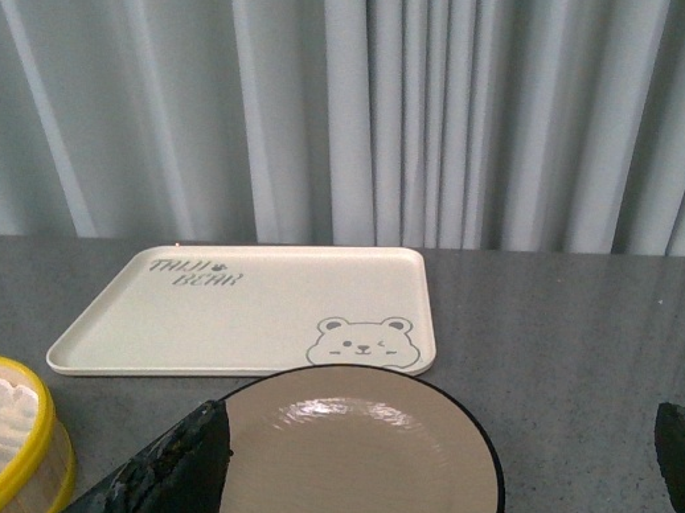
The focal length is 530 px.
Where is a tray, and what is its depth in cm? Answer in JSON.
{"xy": [230, 314], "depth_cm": 58.8}
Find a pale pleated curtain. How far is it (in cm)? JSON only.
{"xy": [493, 109], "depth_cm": 65.4}
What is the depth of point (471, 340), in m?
0.550
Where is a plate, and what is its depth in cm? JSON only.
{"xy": [349, 507], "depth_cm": 35.3}
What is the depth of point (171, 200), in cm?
73.4
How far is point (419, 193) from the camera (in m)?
0.702
